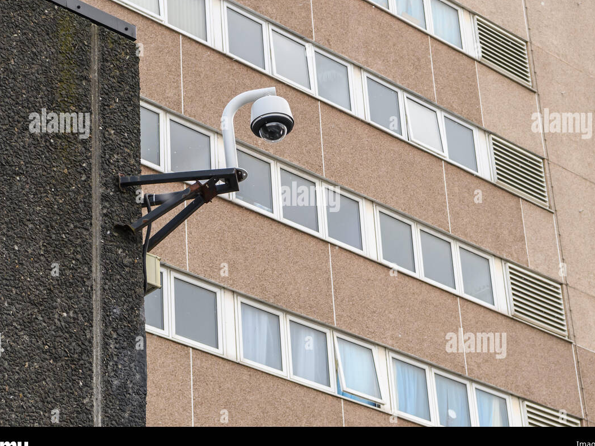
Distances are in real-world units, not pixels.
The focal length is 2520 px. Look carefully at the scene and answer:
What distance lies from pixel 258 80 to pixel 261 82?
64 mm

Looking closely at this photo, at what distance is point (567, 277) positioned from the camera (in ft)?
140

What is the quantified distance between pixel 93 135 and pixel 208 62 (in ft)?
66.6

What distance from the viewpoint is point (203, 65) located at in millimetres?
34105

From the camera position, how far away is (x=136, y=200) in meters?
14.2

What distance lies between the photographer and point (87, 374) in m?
12.5

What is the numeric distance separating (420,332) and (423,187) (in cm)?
347

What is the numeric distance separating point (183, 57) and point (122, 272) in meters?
20.3

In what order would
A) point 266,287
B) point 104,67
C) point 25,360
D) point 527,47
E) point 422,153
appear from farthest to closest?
point 527,47 → point 422,153 → point 266,287 → point 104,67 → point 25,360

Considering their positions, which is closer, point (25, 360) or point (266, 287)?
point (25, 360)

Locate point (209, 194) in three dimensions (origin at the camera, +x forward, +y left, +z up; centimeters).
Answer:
(1527, 53, 17)

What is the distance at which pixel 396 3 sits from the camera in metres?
41.4

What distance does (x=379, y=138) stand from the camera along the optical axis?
37818mm

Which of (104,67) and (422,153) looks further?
(422,153)

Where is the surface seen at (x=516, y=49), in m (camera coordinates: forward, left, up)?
(45.98, -3.99, 3.17)

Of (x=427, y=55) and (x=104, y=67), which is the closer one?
(x=104, y=67)

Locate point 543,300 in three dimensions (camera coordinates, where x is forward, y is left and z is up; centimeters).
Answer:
(4126, -403, -127)

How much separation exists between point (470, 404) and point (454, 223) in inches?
144

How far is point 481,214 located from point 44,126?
27111mm

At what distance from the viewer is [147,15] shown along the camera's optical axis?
110 feet

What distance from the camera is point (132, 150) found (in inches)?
568

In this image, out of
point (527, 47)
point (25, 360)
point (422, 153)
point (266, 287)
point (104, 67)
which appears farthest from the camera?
point (527, 47)

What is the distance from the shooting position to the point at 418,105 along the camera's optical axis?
4030 cm
